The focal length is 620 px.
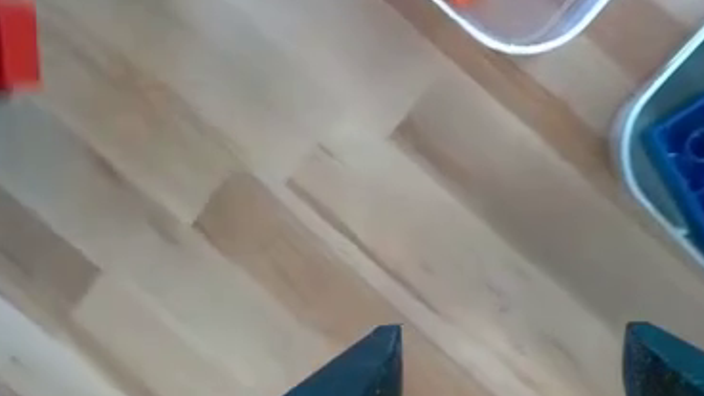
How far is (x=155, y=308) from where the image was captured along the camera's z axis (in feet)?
1.02

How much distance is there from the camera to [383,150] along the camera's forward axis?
0.28 meters

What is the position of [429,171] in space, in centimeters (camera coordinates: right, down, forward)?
(3.5, -1.2, 27.7)

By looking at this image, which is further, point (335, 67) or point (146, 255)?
point (146, 255)

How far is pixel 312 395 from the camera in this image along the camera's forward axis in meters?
0.08

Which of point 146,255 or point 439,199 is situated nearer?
point 439,199

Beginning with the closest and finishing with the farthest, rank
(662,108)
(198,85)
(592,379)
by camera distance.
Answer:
(662,108) < (592,379) < (198,85)

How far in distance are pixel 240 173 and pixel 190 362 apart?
0.10 meters

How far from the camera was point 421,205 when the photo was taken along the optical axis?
279 mm

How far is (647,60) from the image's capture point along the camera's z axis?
25.3 cm

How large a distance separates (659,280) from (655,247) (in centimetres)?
1.5

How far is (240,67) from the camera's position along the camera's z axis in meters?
0.29

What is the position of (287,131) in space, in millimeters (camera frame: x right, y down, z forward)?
(-27, -29, 289)

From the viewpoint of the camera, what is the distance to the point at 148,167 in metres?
0.30

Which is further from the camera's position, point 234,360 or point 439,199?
point 234,360

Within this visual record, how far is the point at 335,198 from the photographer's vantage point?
288mm

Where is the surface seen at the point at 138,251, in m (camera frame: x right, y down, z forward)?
(-0.098, 0.026, 0.310)

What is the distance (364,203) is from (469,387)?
0.10 metres

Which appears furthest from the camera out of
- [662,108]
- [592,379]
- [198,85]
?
[198,85]

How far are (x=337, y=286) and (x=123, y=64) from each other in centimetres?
13.7

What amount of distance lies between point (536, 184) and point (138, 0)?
0.633ft

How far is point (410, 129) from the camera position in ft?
0.91

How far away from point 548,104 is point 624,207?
0.187 ft
